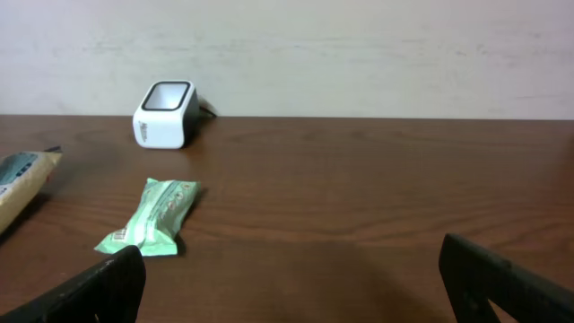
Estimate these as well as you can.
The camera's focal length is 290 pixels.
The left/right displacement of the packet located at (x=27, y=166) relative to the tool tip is 0.322 m to the left.
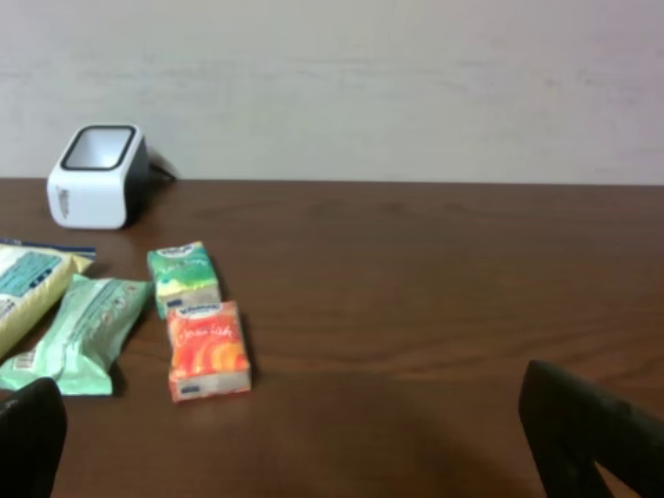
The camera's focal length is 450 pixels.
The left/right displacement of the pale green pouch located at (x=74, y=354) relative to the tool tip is 0.136 m to the left.
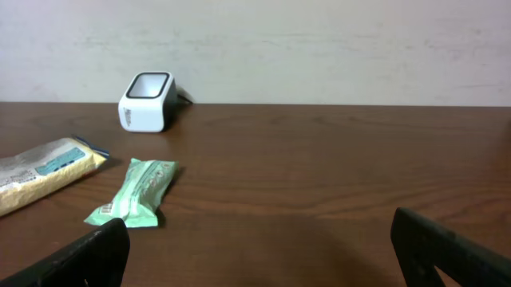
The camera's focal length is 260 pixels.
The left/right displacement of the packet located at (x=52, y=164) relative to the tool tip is 0.277 m to the left.
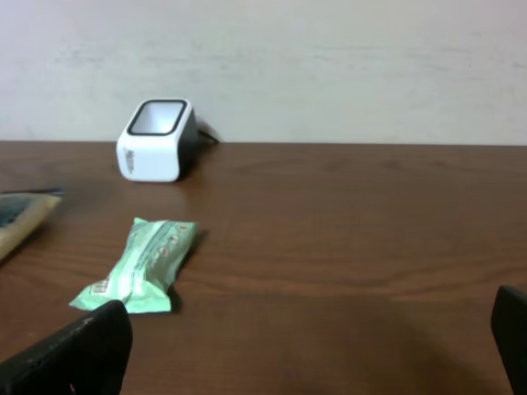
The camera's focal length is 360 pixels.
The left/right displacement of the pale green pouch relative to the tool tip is 0.130 m to the left.
